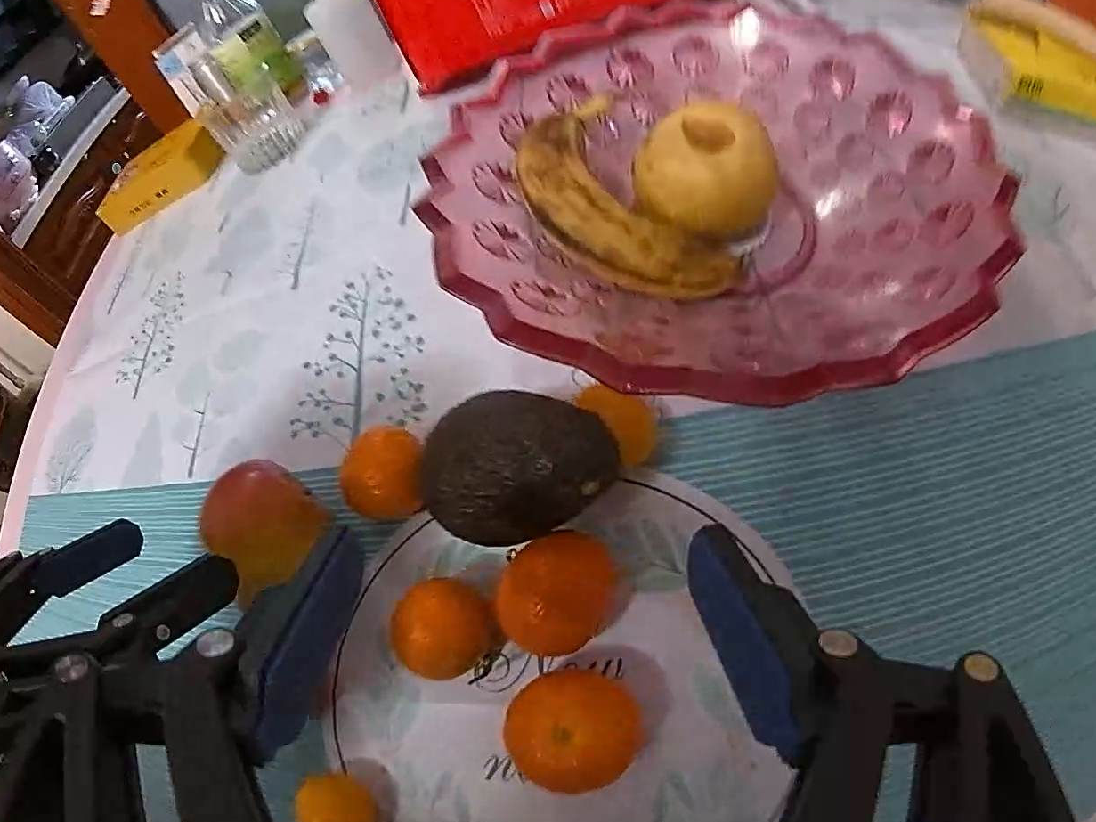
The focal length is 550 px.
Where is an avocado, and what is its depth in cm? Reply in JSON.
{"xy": [519, 465], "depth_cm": 16.8}
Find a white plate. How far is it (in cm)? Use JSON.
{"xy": [434, 772], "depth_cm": 17.6}
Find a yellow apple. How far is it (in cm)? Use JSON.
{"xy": [706, 166], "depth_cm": 21.0}
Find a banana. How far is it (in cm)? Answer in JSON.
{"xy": [612, 229], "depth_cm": 22.2}
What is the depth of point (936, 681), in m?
0.06
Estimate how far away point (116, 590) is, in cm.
26.5
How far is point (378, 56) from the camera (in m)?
0.46
